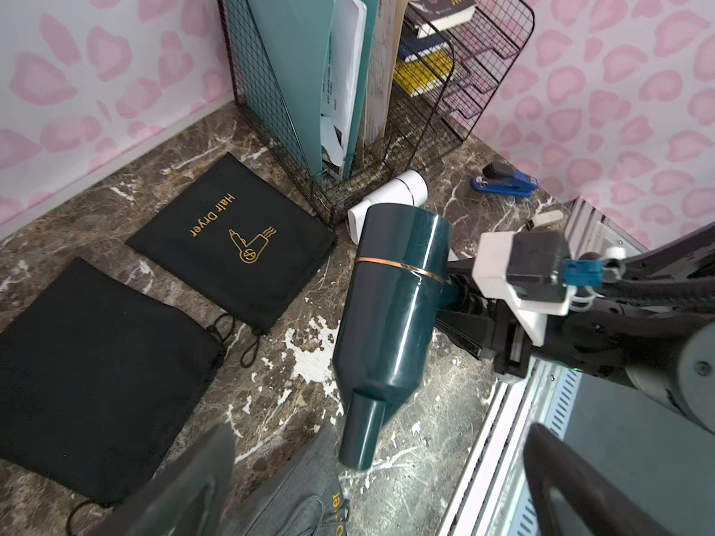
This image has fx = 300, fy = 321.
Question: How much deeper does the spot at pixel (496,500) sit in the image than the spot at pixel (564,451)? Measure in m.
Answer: The extra depth of the spot at pixel (496,500) over the spot at pixel (564,451) is 0.360 meters.

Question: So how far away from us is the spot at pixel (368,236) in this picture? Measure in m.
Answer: The distance from the camera to the spot at pixel (368,236) is 0.204 meters.

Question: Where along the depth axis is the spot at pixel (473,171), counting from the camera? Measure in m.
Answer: The spot at pixel (473,171) appears at a camera distance of 0.677 meters.

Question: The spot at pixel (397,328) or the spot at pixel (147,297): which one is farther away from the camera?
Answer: Of the spot at pixel (397,328) and the spot at pixel (147,297), the more distant from the viewpoint is the spot at pixel (147,297).

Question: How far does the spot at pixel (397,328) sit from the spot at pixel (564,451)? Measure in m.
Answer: Measured in 3D, the distance from the spot at pixel (564,451) to the spot at pixel (397,328) is 0.119 meters.

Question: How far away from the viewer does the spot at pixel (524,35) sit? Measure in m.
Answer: From where the picture was taken, the spot at pixel (524,35) is about 0.575 meters away.

